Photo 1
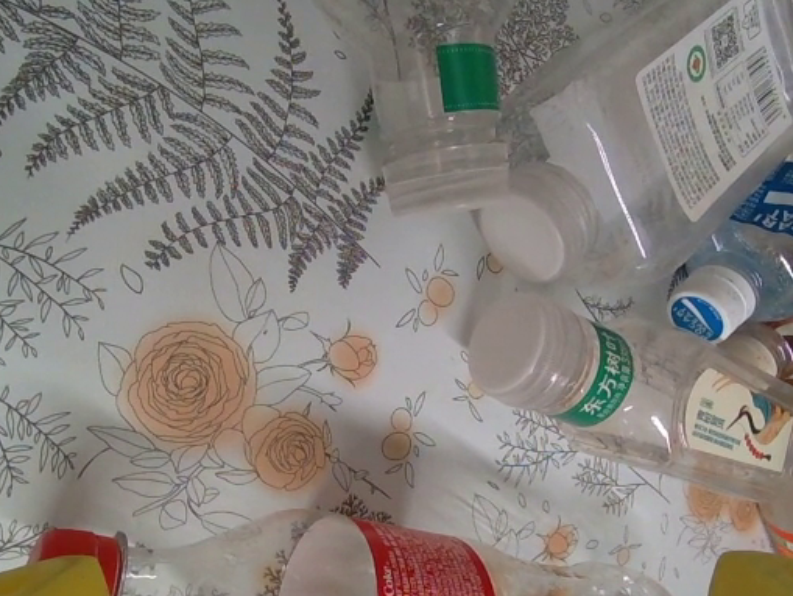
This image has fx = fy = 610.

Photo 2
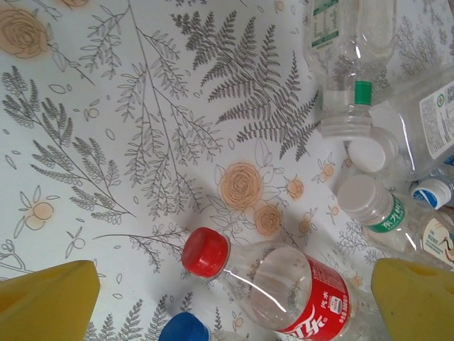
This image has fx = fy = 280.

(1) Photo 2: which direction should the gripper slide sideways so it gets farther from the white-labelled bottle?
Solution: left
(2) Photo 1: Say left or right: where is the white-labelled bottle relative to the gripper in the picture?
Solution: right
